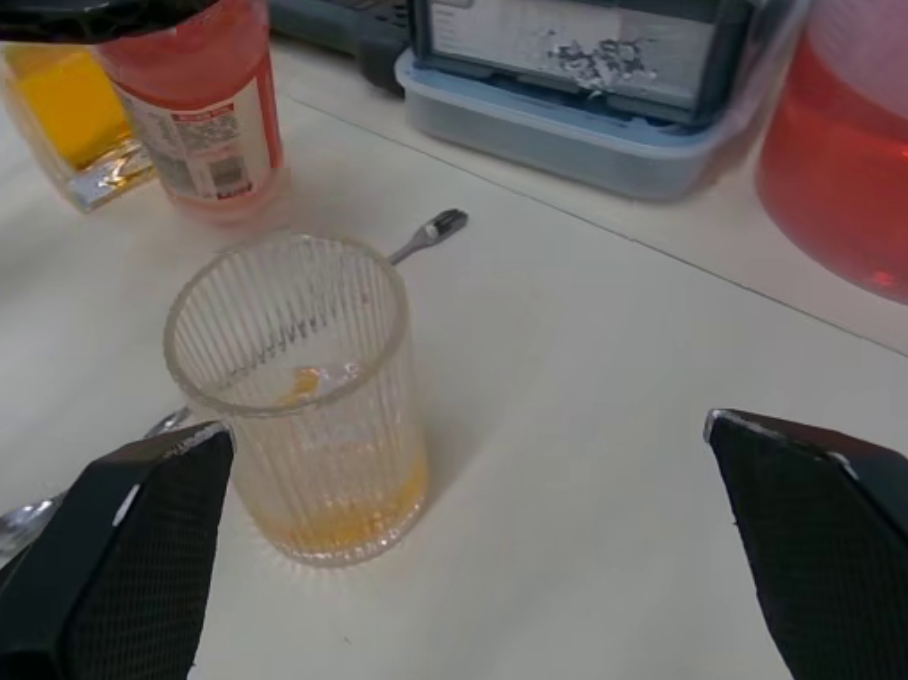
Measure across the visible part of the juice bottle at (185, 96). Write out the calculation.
Real size ≈ 6.3 cm
Endpoints: (123, 103), (274, 87)
Apparent size = √((274 − 123)² + (103 − 87)²) = 152 px
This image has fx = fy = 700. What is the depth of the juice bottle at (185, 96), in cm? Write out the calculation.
Distance = focal length × real size / apparent size = 700 × 6.3 / 152 = 29.0 cm
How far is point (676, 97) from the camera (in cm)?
31.2
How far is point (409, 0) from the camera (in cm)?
35.3
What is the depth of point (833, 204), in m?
0.28
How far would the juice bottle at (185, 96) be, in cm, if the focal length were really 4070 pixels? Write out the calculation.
Distance = focal length × real size / apparent size = 4070 × 6.3 / 152 = 168.7 cm
